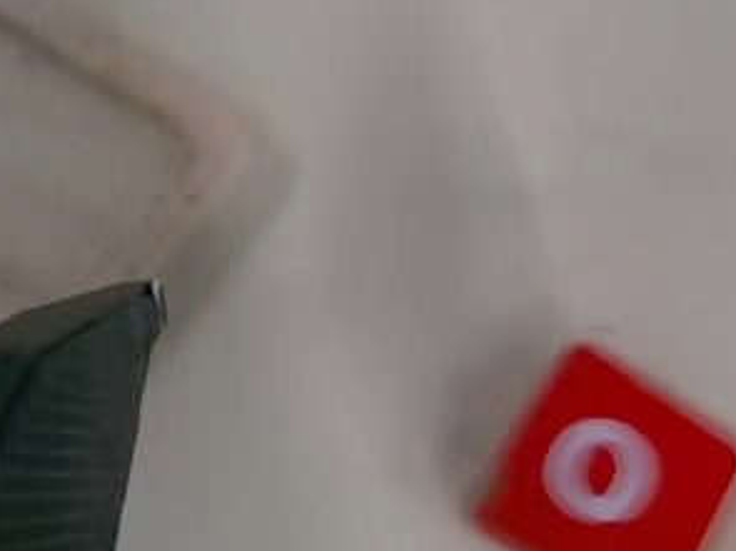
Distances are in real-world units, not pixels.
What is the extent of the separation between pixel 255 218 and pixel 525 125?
5.6cm

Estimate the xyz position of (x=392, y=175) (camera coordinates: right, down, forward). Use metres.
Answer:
(0.005, -0.019, 0.187)

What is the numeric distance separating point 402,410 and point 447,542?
0.023m

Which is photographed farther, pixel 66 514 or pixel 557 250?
pixel 557 250

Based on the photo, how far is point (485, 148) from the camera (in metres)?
0.191

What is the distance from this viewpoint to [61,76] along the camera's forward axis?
0.188 meters

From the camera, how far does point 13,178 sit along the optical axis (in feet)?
0.591

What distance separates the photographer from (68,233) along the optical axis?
176 mm

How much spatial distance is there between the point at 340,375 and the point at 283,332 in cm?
1.2

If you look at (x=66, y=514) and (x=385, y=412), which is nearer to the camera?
(x=66, y=514)

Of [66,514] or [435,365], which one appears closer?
[66,514]

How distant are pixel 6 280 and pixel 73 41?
0.048 meters

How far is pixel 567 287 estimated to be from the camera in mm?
181

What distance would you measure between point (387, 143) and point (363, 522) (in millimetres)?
71

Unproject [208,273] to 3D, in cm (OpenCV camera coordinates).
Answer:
(-2.8, -0.1, 17.8)

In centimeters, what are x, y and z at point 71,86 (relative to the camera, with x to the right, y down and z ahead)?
(-5.5, -3.5, 18.8)

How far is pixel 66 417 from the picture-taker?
0.265 feet

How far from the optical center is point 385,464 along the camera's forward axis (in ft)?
0.549

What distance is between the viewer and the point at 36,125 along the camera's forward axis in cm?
18.4

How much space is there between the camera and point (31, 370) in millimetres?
76
